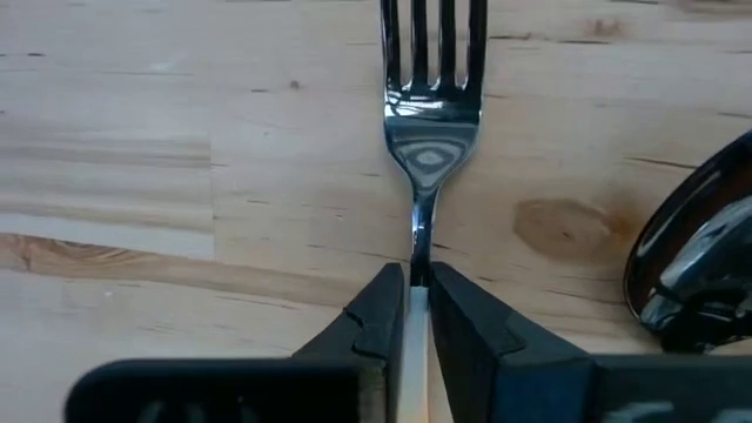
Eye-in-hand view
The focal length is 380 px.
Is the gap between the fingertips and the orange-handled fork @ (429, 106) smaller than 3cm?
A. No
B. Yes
A
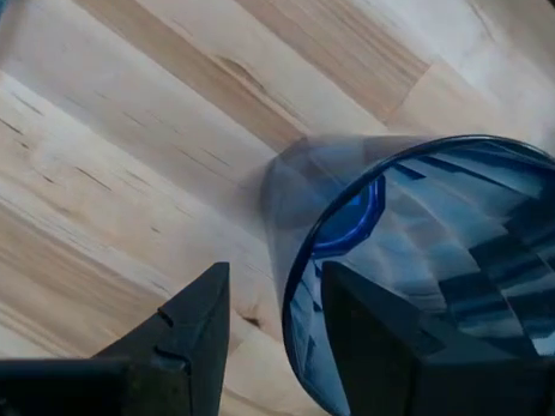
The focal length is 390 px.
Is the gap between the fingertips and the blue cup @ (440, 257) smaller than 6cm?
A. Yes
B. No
B
